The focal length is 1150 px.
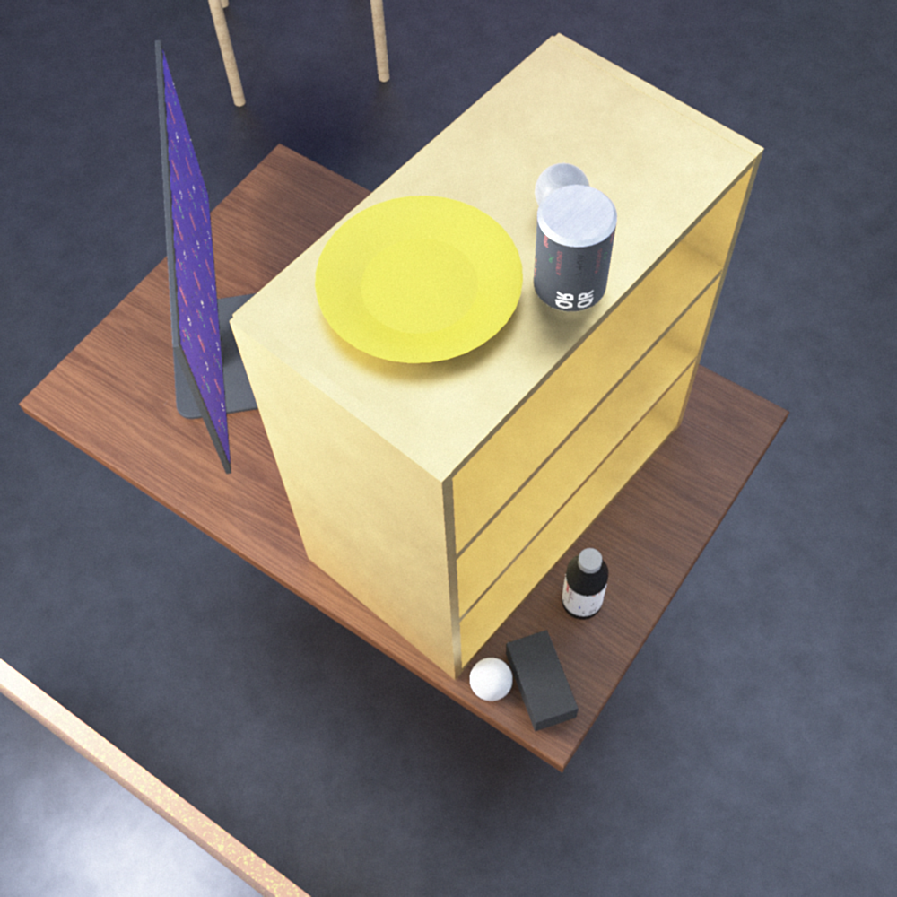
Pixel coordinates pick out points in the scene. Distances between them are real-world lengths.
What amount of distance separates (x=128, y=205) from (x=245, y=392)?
122.6 centimetres

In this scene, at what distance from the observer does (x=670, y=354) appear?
5.164ft

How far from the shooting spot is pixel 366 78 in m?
3.000

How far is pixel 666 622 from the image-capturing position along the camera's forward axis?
7.405 ft

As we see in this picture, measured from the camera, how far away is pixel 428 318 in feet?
3.735

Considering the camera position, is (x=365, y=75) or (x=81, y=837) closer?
(x=81, y=837)

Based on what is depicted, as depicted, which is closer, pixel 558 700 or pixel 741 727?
pixel 558 700

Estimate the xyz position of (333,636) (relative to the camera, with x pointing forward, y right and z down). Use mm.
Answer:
(2261, -227, 370)

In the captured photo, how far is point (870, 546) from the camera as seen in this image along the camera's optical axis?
2324 millimetres

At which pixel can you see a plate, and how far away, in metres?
(419, 279), 1.162 metres

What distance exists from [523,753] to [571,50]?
131.4cm

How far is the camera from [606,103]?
1.278 metres

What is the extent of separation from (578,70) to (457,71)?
70.60 inches

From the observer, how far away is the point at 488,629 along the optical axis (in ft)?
5.223

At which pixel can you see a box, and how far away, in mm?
[541, 680], 1525 mm

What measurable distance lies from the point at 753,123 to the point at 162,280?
5.469 feet

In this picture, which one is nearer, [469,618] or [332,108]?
[469,618]

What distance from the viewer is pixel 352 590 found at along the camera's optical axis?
5.319ft

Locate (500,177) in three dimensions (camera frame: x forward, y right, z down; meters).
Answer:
(1.231, 0.056, -0.291)
